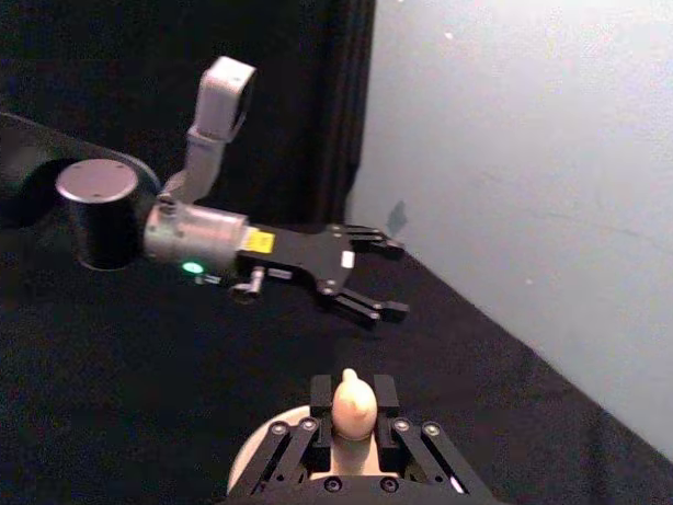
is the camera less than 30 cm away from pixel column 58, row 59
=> no
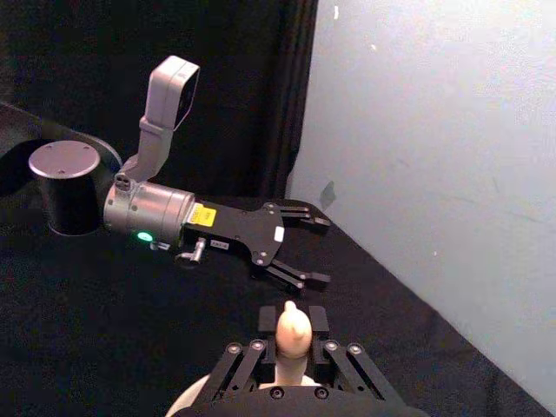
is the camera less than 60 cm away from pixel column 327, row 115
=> no
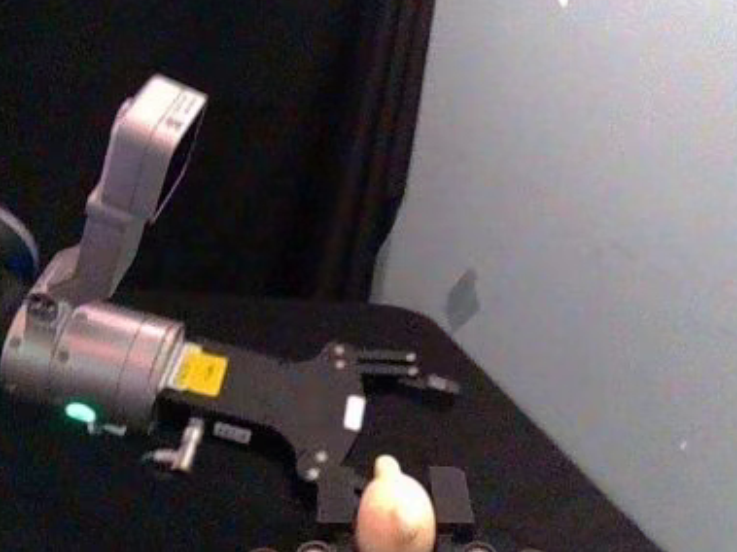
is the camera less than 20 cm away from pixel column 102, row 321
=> no
